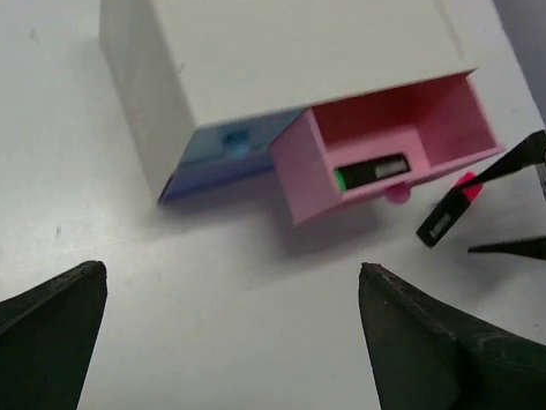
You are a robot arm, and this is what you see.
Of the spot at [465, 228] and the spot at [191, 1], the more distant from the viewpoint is the spot at [465, 228].
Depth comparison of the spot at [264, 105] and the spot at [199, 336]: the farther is the spot at [199, 336].
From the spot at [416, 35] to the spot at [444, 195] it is 0.224 m.
